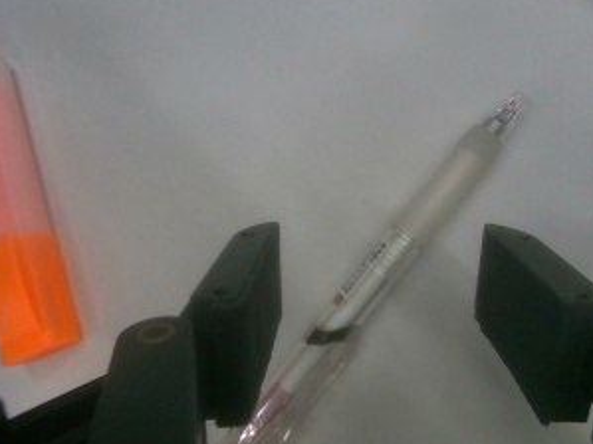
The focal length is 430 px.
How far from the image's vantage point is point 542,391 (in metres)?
0.069

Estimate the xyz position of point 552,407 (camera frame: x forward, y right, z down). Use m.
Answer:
(0.068, 0.043, 0.031)

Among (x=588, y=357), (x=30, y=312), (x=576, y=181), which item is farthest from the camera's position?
(x=30, y=312)

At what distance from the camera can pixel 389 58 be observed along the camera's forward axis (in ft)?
0.468

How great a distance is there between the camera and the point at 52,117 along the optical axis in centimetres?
17.5

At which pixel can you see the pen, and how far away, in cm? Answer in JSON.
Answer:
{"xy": [397, 254], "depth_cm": 13.2}

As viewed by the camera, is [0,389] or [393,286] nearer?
[393,286]

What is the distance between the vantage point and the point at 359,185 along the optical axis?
13.9 cm

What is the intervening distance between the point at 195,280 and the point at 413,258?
0.239 feet

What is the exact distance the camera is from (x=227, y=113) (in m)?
0.155

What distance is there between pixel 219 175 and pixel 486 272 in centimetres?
9.6

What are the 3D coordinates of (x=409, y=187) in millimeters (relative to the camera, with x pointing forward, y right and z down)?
(135, 36, -11)

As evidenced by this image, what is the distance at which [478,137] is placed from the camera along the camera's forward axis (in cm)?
13.1

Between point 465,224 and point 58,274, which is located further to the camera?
point 58,274

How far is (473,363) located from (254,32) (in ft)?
0.438

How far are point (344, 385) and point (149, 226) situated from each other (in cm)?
8.5

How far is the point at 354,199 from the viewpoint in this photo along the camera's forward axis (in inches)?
5.46

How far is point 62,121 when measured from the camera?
173mm
